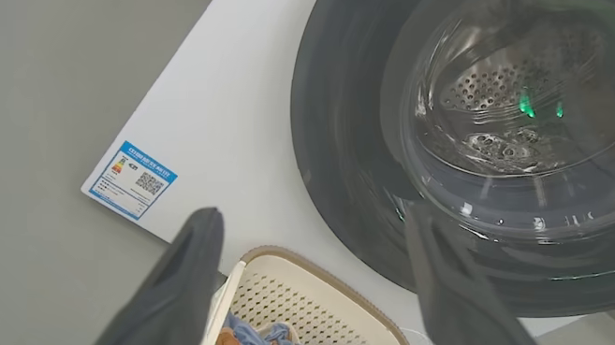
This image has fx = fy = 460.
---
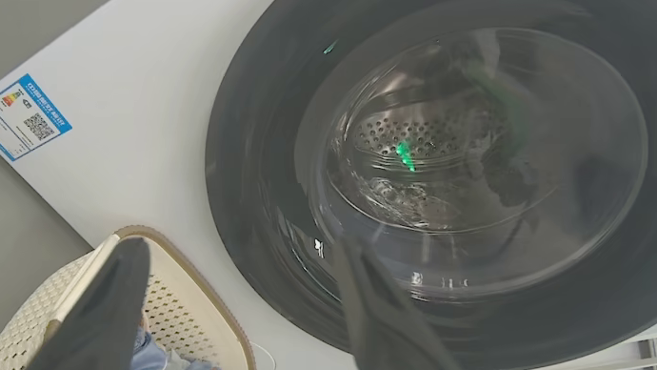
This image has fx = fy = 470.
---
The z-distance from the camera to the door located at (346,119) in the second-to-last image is 16.0 inches.
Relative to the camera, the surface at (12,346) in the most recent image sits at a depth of 15.3 inches.
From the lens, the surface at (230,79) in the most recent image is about 14.5 inches away.
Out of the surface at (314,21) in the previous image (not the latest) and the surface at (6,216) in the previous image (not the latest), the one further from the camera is the surface at (6,216) in the previous image (not the latest).
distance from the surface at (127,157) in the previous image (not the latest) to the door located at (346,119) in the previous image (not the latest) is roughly 9.6 inches
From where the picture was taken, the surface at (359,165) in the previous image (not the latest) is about 17.2 inches away.
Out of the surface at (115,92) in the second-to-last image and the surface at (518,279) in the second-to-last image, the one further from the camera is the surface at (115,92) in the second-to-last image.
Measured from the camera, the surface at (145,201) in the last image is 19.3 inches away.
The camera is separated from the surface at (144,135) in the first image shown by 18.7 inches.
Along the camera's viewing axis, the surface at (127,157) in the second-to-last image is 19.6 inches out.
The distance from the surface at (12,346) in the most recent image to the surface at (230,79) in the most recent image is 12.1 inches.
